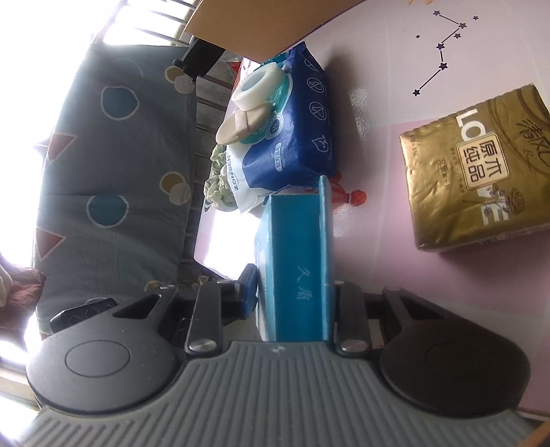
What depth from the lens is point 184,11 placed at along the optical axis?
1264mm

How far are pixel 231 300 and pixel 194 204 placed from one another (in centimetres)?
151.0

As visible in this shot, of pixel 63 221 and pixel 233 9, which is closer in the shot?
pixel 233 9

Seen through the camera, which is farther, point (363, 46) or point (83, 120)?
point (83, 120)

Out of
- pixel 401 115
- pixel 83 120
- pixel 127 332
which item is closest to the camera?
pixel 127 332

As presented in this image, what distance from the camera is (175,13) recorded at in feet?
4.085

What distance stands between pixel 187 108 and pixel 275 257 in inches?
59.36

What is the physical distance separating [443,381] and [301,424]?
0.036 meters

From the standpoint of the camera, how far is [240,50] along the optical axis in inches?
11.07

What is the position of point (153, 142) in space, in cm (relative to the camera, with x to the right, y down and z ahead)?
(-68.0, -42.4, 124.6)

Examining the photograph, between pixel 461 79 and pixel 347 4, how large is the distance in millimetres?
148

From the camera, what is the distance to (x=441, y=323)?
0.065 m

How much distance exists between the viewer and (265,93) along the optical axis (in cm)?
19.4

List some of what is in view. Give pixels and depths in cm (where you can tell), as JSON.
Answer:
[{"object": "gold tissue pack", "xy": [477, 171]}, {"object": "white tape roll", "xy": [258, 84], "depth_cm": 19.2}]

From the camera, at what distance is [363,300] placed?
8.9 centimetres

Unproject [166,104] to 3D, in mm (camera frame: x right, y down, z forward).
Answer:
(-626, -654, 1251)

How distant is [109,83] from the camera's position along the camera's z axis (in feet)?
3.407

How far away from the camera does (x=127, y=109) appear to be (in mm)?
1131
